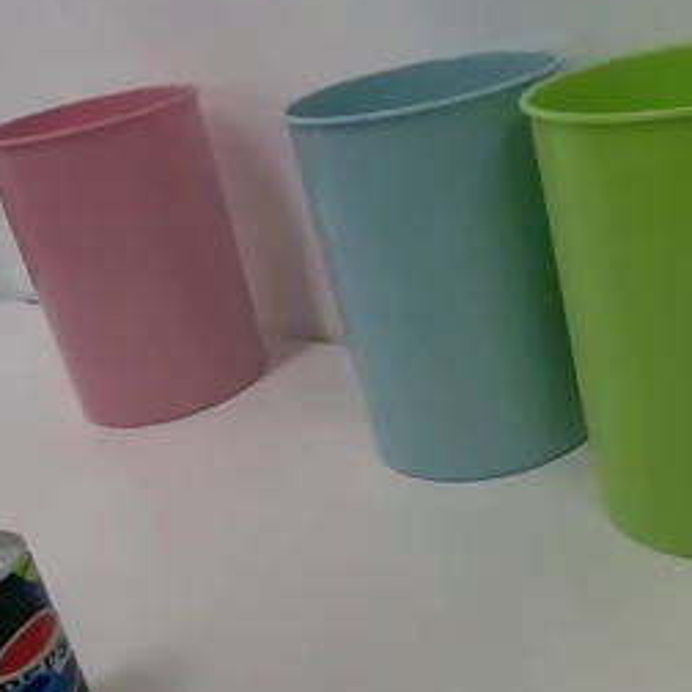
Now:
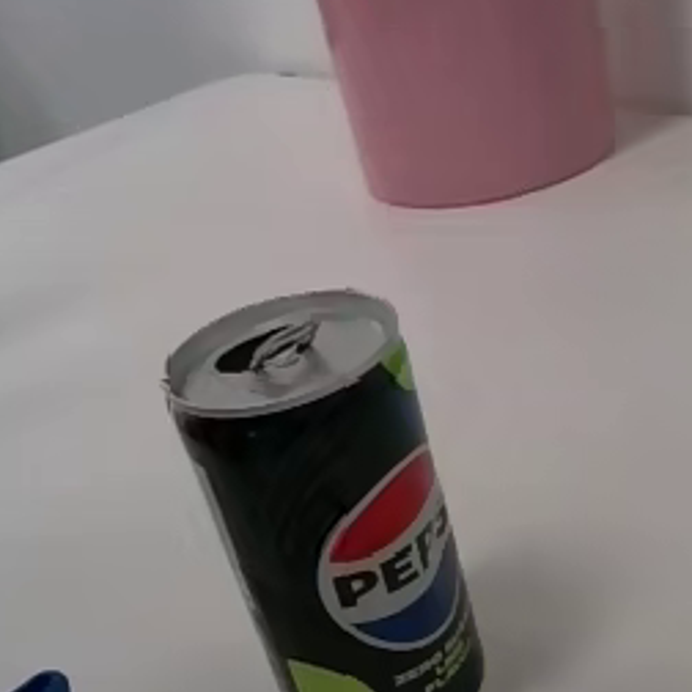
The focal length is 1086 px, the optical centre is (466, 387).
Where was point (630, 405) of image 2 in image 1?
[224, 568]
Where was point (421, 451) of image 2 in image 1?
[45, 612]
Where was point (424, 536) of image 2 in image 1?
[49, 658]
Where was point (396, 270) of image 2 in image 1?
[95, 479]
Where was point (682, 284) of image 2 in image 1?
[279, 480]
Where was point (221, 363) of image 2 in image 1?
out of view
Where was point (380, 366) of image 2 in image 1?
[13, 573]
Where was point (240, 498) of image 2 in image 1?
out of view
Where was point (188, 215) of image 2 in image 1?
out of view
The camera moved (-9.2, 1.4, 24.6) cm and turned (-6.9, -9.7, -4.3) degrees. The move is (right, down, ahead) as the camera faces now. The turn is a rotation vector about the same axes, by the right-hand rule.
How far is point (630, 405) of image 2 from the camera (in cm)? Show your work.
Match in image 1: (224, 568)
Lens distortion: small
Corrected for the turn = (224, 568) rotated by (6.9, 9.7, 4.3) degrees = (406, 422)
Disparity in x = 406 - 630 = -224 px
Pixels from centre = 406 - 466 = -60 px
Depth = (focal length · move right - pixels from centre · move ahead) / disparity = (1086 · (-9.2) - (-60) · 24.6) / (-224) = (-9991.2 - (-1476)) / (-224) = -8515.2 / (-224) = 38.0 cm
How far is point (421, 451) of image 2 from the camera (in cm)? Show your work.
Match in image 1: (45, 612)
Lens distortion: small
Corrected for the turn = (45, 612) rotated by (6.9, 9.7, 4.3) degrees = (240, 447)
Disparity in x = 240 - 421 = -181 px
Pixels from centre = 240 - 466 = -226 px
Depth = (focal length · move right - pixels from centre · move ahead) / disparity = (1086 · (-9.2) - (-226) · 24.6) / (-181) = (-9991.2 - (-5559.6)) / (-181) = -4431.6 / (-181) = 24.5 cm
